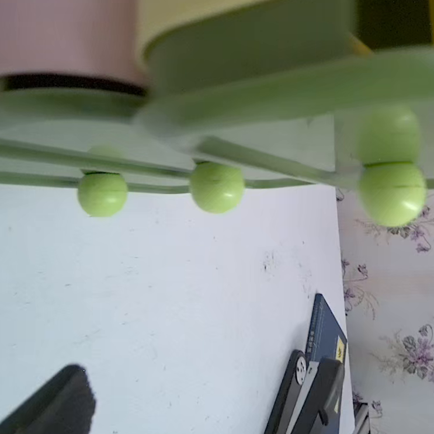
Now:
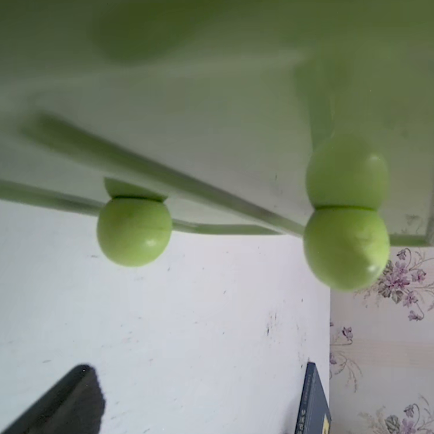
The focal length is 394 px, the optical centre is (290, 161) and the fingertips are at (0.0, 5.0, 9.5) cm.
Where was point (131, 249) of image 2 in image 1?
[98, 205]
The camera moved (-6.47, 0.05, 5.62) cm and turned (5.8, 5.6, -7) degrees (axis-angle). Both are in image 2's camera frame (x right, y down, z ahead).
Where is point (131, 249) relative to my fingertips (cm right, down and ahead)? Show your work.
Match in image 1: (98, 205)
Lens distortion: small
Corrected for the turn = (98, 205) rotated by (-5.8, -5.6, 7) degrees = (38, 221)
Parallax in x = 38 − 131 = -93 px
Pixels from centre = 38 − 290 = -252 px
Depth = (focal length × move right − pixels from centre × move ahead) ÷ parallax = (394 × (-6.47) − (-252) × 5.62) ÷ (-93) = (-2549.18 − (-1416.24)) ÷ (-93) = -1132.94 ÷ (-93) = 12.2 cm
Right of the camera ≈ -4.9 cm
Down from the camera ≈ 2.5 cm
From the fingertips = (right, down, depth) − fingertips = (-4.9, 2.5, 12.2) − (0.0, 5.0, 9.5) = (-4.9, -2.5, 2.7) cm
If I closed now, would that point be between the fingertips? no
